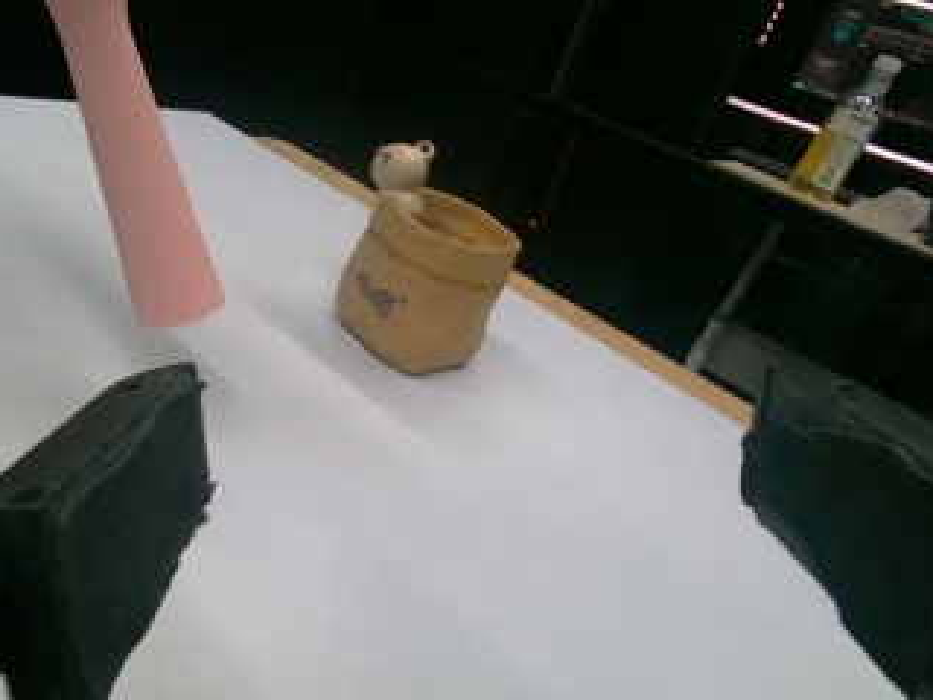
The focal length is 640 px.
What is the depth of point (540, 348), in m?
0.410
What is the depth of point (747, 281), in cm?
152.3
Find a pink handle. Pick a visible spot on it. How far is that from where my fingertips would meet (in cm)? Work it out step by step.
Where the fingertips would meet: pixel (471, 387), depth ≈ 11.2 cm
Pink handle: pixel (167, 263), depth ≈ 21.0 cm
Ahead = object depth - fingertip depth = 21.0 - 11.2 = 9.8 cm
Right of the fingertips ≈ -9.3 cm
Down from the fingertips ≈ -3.5 cm
Total distance = √(ahead² + right² + down²) = √(9.8² + (-9.3)² + (-3.5)²) = 14.0 cm
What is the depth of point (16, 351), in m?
0.252
